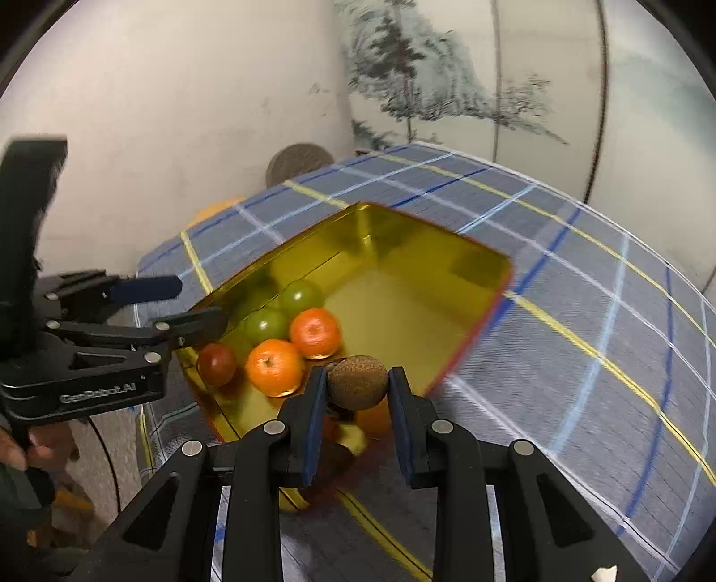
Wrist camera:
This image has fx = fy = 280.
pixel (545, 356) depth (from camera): 184mm.
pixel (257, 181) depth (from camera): 1462mm.
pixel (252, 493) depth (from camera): 49mm.
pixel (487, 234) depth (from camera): 303mm.
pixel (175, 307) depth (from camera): 277mm.
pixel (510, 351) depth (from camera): 194mm.
